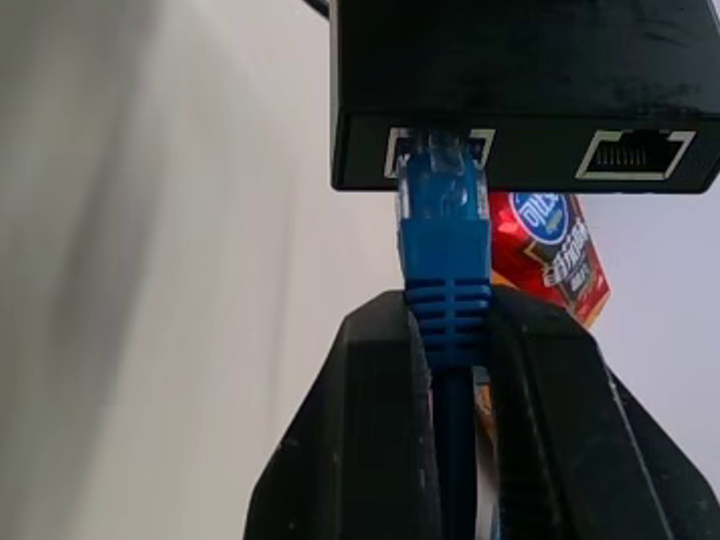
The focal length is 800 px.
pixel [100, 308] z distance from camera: 20 centimeters
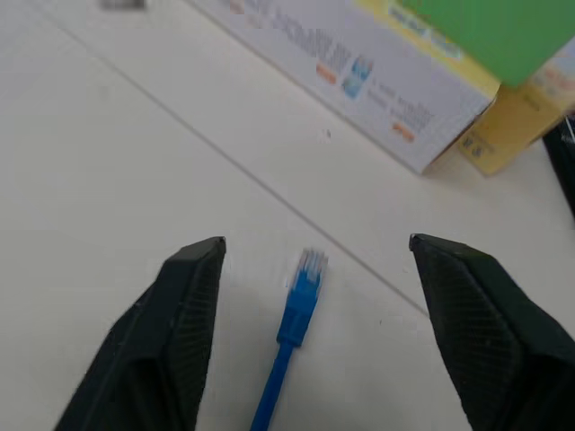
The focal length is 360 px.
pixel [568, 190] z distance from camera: 28 centimeters
